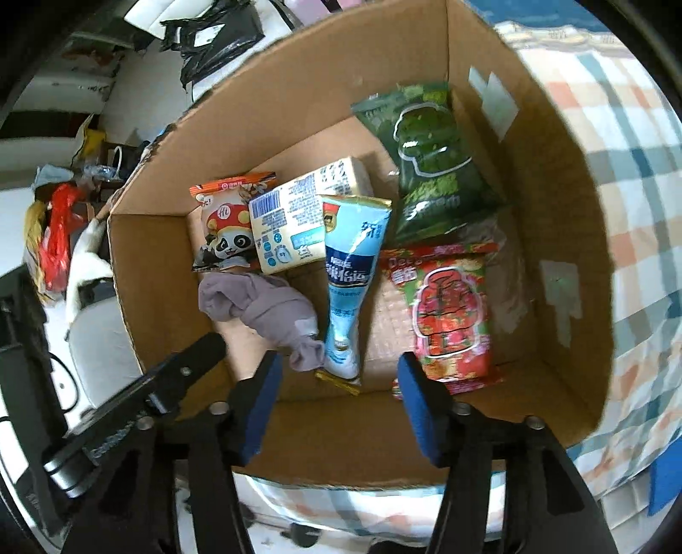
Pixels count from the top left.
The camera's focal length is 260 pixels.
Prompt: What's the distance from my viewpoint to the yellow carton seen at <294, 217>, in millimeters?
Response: 161mm

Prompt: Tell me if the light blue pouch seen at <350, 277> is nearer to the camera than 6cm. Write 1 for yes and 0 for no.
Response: 0

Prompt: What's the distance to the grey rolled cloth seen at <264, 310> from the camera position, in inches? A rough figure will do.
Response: 7in

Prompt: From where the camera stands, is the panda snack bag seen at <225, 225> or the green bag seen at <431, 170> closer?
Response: the green bag

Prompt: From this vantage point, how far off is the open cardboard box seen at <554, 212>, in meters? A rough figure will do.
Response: 0.11m

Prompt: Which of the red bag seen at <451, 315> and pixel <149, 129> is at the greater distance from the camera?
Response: pixel <149, 129>

